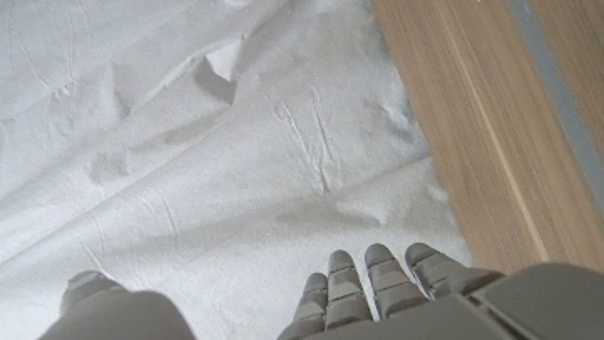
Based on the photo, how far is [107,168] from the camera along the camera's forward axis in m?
0.550

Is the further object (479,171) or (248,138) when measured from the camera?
(248,138)

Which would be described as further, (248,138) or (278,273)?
(248,138)

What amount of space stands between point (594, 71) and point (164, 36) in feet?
1.861

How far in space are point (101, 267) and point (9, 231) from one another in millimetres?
178

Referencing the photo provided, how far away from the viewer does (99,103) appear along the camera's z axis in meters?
0.615

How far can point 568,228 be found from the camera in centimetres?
31.2

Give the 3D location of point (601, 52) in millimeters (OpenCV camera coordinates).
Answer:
(158, -54, 242)

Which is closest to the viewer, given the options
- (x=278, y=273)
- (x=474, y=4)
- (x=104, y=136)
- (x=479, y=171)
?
(x=474, y=4)

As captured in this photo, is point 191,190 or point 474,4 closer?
point 474,4

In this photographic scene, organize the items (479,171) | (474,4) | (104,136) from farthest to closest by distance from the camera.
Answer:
(104,136), (479,171), (474,4)

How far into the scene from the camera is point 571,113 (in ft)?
0.906

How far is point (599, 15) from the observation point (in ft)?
0.778

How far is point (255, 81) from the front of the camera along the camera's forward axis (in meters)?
0.603

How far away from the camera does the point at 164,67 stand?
61.4cm

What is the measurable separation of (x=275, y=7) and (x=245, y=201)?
0.276 meters

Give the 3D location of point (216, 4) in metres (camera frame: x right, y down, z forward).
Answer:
(-0.143, -0.240, 0.633)

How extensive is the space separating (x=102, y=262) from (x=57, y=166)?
0.555 ft

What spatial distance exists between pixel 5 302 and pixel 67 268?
0.133 meters

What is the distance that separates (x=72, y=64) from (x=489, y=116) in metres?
0.625

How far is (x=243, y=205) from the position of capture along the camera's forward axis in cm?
57.9

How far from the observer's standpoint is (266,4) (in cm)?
61.5

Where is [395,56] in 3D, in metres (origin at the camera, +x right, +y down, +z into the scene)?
(0.122, -0.137, 0.570)
